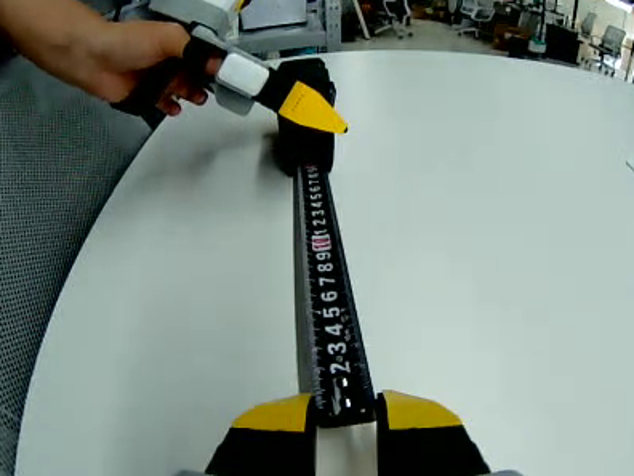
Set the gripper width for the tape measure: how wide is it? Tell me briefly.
Approximately 1.0 inches.
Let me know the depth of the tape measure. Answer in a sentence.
It's about 5.5 inches away.
